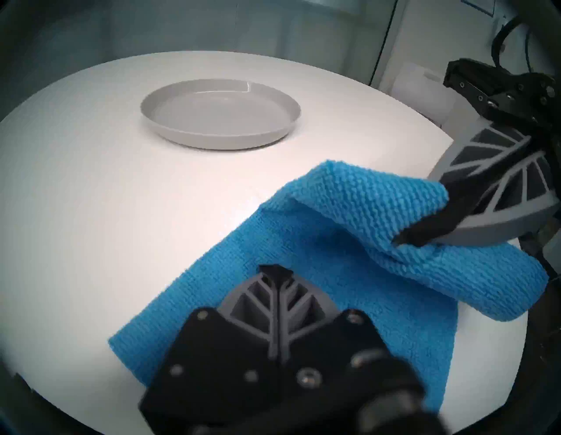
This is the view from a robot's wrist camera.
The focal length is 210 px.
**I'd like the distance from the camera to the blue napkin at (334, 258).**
About 124 millimeters.

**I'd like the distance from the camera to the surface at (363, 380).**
About 44 millimeters.

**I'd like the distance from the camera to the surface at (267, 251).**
About 130 millimeters.

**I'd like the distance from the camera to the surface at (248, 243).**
About 132 millimeters.

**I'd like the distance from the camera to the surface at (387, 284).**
About 122 millimeters.

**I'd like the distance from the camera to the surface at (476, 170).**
About 65 millimeters.

